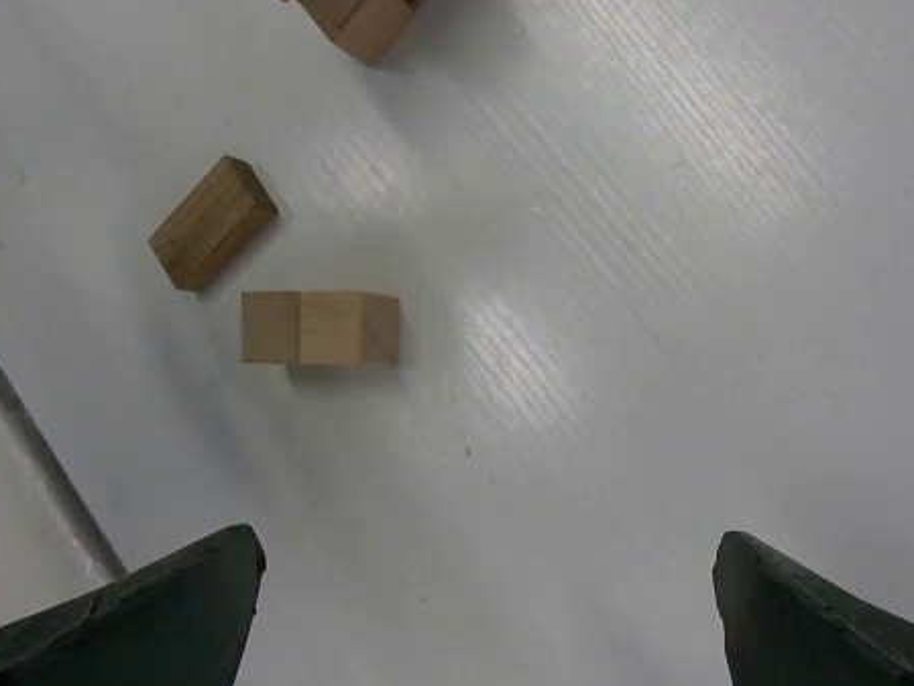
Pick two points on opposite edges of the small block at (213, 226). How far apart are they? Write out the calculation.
Real size ≈ 3.3 cm
Endpoints: (186, 199), (239, 252)
Size in pixels = √((239 - 186)² + (252 - 199)²) = 75 px
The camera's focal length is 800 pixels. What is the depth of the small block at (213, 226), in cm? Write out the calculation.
Depth = focal length · real size / size in pixels = 800 · 3.3 / 75 = 35.2 cm
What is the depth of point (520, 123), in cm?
31.4
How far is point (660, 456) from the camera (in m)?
0.305
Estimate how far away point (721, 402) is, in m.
0.294
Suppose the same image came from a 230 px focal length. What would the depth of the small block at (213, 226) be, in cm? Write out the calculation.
Depth = focal length · real size / size in pixels = 230 · 3.3 / 75 = 10.1 cm
